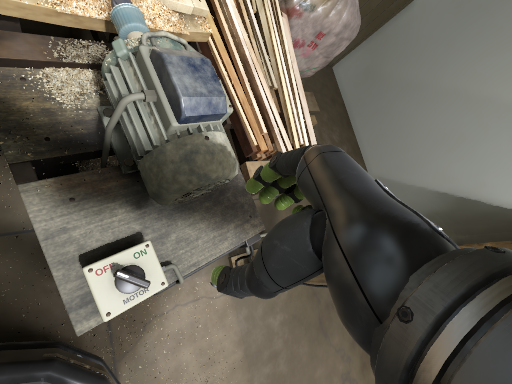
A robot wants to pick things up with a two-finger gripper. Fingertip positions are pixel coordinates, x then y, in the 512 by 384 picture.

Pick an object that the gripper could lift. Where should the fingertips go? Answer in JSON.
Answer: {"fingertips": [[83, 298], [160, 260]]}

